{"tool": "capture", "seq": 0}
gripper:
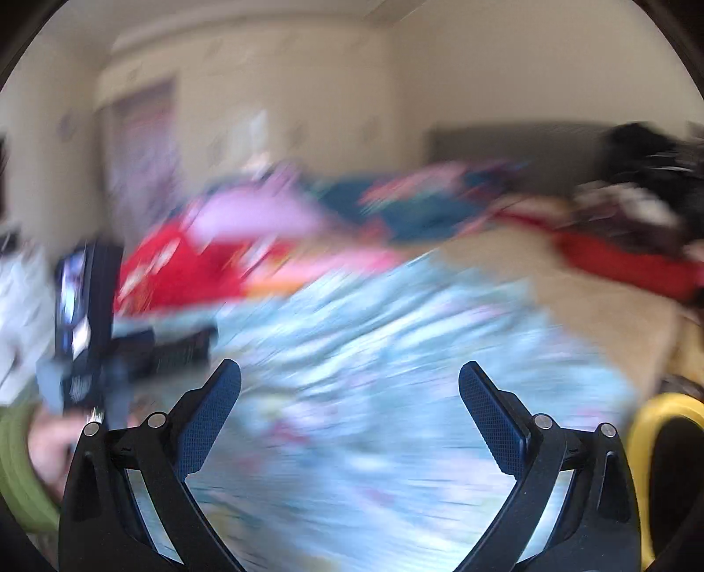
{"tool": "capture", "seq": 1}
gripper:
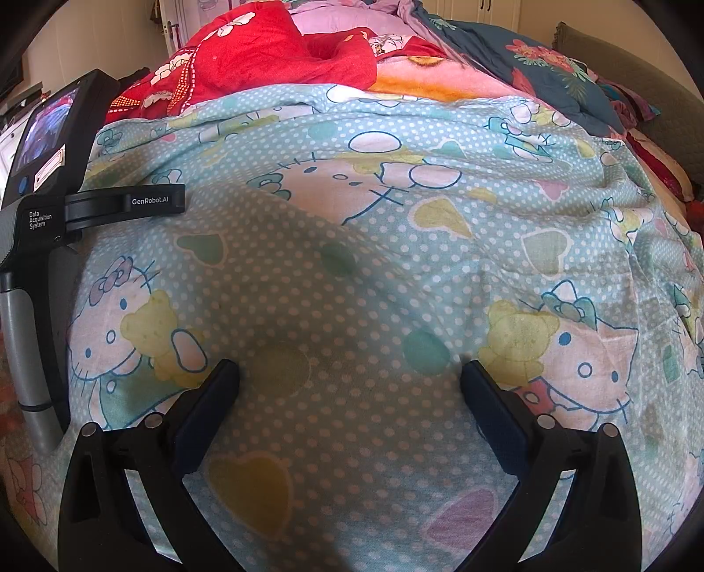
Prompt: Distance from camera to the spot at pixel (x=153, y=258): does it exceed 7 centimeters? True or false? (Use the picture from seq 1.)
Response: true

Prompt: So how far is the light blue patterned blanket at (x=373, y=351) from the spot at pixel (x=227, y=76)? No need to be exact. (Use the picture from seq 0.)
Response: The spot at pixel (x=227, y=76) lies at a distance from the light blue patterned blanket at (x=373, y=351) of about 298 centimeters.

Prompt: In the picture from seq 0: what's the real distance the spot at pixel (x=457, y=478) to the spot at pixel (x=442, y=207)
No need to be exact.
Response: Going straight from the spot at pixel (x=457, y=478) to the spot at pixel (x=442, y=207) covers 92 centimeters.

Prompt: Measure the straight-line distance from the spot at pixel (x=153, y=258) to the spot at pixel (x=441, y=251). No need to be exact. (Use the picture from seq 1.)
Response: The estimated distance from the spot at pixel (x=441, y=251) to the spot at pixel (x=153, y=258) is 14 centimeters.

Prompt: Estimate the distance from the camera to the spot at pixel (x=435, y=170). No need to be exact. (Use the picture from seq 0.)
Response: The spot at pixel (x=435, y=170) lies at roughly 140 centimeters from the camera.

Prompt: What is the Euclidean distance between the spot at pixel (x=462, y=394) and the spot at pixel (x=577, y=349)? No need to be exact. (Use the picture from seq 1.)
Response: The spot at pixel (x=462, y=394) and the spot at pixel (x=577, y=349) are 6 centimeters apart.

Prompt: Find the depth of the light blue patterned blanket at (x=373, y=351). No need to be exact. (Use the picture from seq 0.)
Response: Judging by eye, the light blue patterned blanket at (x=373, y=351) is 37 centimeters from the camera.

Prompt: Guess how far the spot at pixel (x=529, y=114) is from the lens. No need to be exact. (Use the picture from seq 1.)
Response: The distance between the camera and the spot at pixel (x=529, y=114) comes out to 22 centimeters.

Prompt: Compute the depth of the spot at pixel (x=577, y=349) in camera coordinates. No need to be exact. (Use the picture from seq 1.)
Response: Measured from the camera, the spot at pixel (x=577, y=349) is 8 centimeters away.

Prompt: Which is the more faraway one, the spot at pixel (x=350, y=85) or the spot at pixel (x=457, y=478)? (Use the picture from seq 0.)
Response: Between the spot at pixel (x=350, y=85) and the spot at pixel (x=457, y=478), the greater distance from the camera belongs to the spot at pixel (x=350, y=85).

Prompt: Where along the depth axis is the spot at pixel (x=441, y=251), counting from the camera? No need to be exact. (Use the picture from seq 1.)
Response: The spot at pixel (x=441, y=251) lies at roughly 11 centimeters from the camera.

